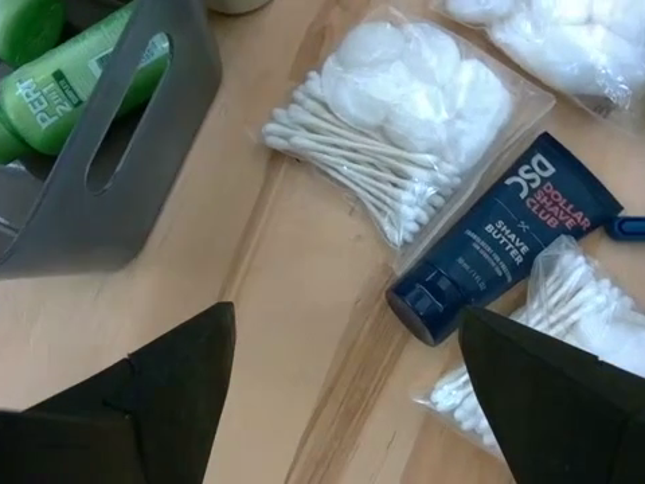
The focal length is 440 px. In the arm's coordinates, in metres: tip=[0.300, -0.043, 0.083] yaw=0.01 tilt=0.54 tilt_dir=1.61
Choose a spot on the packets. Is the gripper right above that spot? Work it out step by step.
Packets: pixel (414, 114)
Going straight down, the gripper lands at: (336, 325)
Offset right in the picture ≈ 0.032 m
Offset up in the picture ≈ 0.083 m
Picture right, in the arm's axes = (cos(yaw), sin(yaw)) = (cos(0.01), sin(0.01)) = (1.000, 0.010)
Picture up, in the arm's axes = (-sin(yaw), cos(yaw)) = (-0.010, 1.000)
Move = offset right · picture right + offset up · picture up = 0.032 · (1.000, 0.010) + 0.083 · (-0.010, 1.000) = (0.031, 0.083) m
Goal = tip + move = (0.300, -0.043) + (0.031, 0.083) = (0.331, 0.040) m
Distance to move = √(0.031² + 0.083²) = 0.089 m
Lined up (within 0.02 m)? 0.089 ≥ 0.02, so no
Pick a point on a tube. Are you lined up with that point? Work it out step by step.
Tube: pixel (500, 235)
Going straight down, the gripper lands at: (336, 325)
Offset right in the picture ≈ 0.062 m
Offset up in the picture ≈ 0.032 m
Picture right, in the arm's axes = (cos(yaw), sin(yaw)) = (cos(0.01), sin(0.01)) = (1.000, 0.010)
Picture up, in the arm's axes = (-sin(yaw), cos(yaw)) = (-0.010, 1.000)
Move = offset right · picture right + offset up · picture up = 0.062 · (1.000, 0.010) + 0.032 · (-0.010, 1.000) = (0.062, 0.033) m
Goal = tip + move = (0.300, -0.043) + (0.062, 0.033) = (0.362, -0.010) m
Distance to move = √(0.062² + 0.033²) = 0.070 m
Lined up (within 0.02 m)? 0.070 ≥ 0.02, so no
